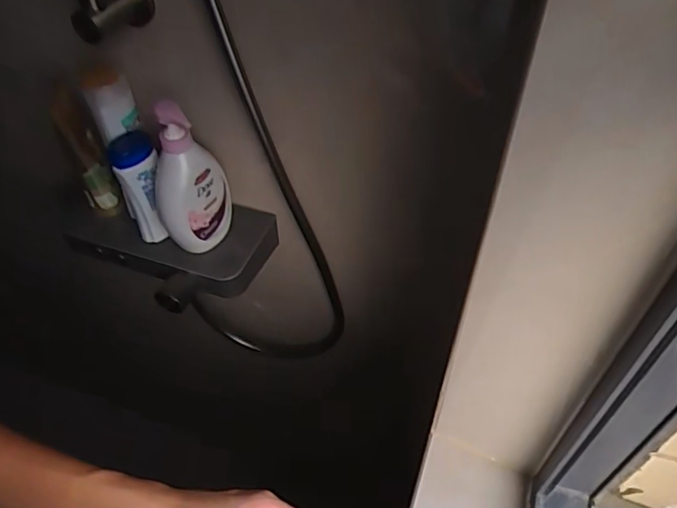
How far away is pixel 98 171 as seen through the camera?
753mm

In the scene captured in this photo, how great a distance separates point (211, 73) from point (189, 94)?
0.070 m

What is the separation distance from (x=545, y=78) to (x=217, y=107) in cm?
49.9

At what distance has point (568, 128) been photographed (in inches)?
9.92

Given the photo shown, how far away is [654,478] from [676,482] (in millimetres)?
15

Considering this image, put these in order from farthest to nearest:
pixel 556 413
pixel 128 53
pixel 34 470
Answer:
pixel 128 53
pixel 34 470
pixel 556 413

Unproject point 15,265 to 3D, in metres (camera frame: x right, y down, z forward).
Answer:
(-0.482, 0.018, 0.803)

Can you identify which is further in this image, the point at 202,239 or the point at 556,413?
the point at 202,239

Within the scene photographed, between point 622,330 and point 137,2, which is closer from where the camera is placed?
point 622,330

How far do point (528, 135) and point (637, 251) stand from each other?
0.087m

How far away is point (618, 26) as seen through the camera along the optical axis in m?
0.211

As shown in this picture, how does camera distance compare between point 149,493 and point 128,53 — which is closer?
point 149,493

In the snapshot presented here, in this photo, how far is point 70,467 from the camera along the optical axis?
1.509 feet

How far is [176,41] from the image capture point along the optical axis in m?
0.627

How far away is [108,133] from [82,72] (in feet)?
0.241

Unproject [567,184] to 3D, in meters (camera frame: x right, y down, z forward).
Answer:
(0.117, -0.035, 0.275)

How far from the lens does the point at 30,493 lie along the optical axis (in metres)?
0.453

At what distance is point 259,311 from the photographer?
103.1 cm

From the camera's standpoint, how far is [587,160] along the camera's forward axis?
0.853ft

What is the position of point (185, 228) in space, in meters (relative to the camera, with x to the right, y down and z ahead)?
(-0.197, -0.033, 0.695)

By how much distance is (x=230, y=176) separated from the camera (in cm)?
75.4

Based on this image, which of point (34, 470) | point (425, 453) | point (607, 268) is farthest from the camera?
point (425, 453)
